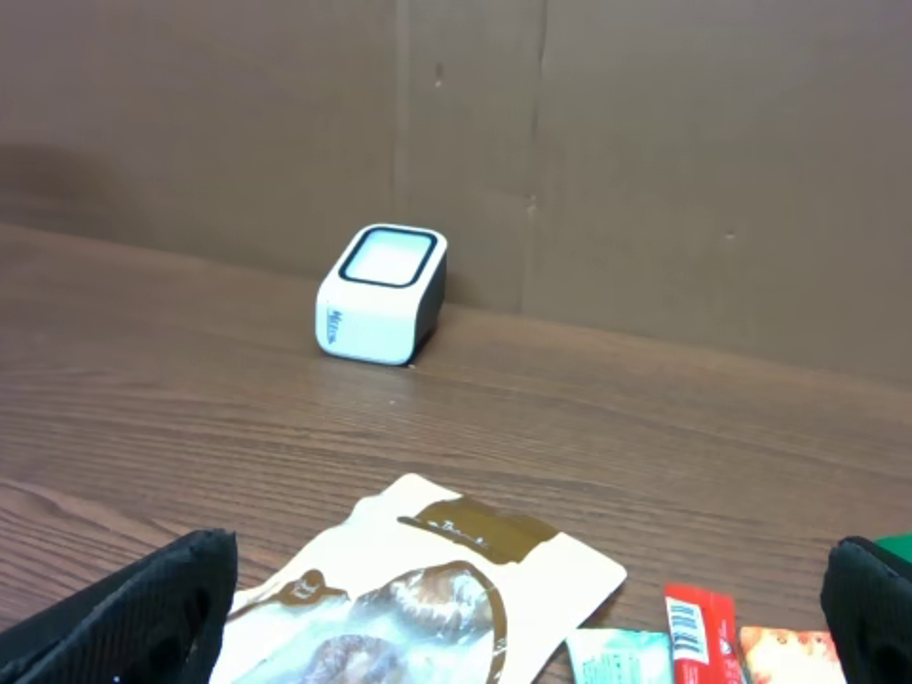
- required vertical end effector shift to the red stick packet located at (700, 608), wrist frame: Down by 15.6 cm.
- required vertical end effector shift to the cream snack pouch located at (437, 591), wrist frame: Down by 15.3 cm.
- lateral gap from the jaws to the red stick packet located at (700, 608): Right by 7.5 cm.
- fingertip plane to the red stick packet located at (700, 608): 13.1 cm.
